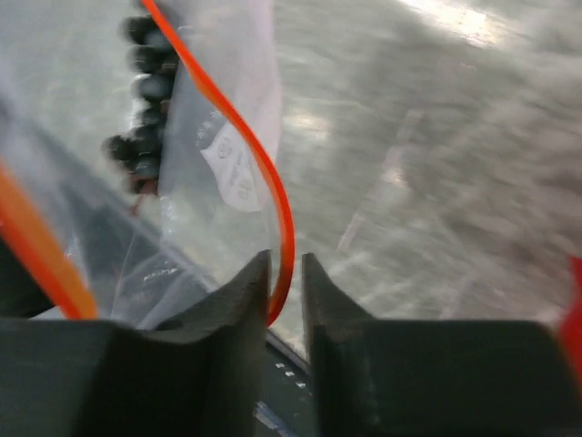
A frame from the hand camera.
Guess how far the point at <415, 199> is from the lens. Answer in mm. I'd estimate 216 millimeters.
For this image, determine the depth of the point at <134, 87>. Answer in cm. 32 centimeters from the camera.
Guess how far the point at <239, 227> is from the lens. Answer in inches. About 12 inches from the camera.
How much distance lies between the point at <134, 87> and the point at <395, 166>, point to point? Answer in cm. ~25 centimeters
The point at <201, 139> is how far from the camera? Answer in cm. Approximately 29 centimeters.
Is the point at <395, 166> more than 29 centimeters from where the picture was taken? no
